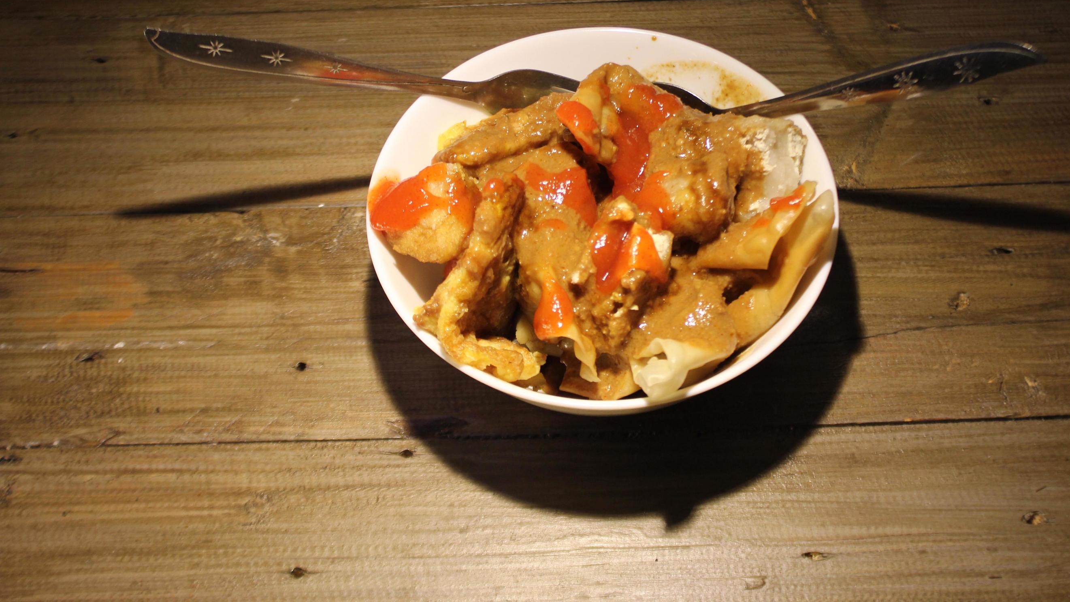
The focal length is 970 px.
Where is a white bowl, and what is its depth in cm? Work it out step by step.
Pixel: (579, 64)
Edge pixels: (371, 182), (825, 157)
Apparent size = √((825 − 371)² + (182 − 157)²) = 455 px
True size ≈ 15.3 cm
Depth = focal length × true size ÷ apparent size = 970 × 15.3 ÷ 455 = 32.6 cm
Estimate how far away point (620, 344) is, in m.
0.275
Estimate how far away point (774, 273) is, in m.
0.280
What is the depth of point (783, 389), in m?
0.330
